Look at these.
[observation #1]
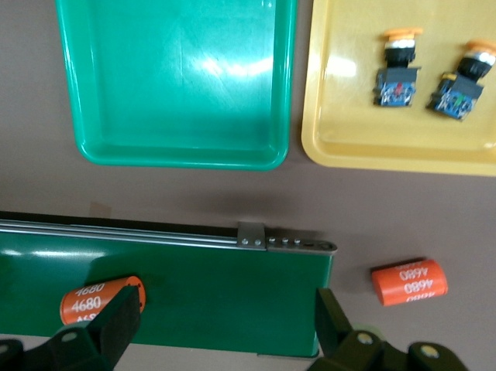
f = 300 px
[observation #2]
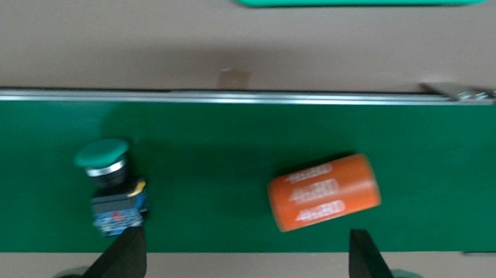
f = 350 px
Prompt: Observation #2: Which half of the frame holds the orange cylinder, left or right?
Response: right

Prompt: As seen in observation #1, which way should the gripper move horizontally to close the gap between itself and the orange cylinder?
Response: right

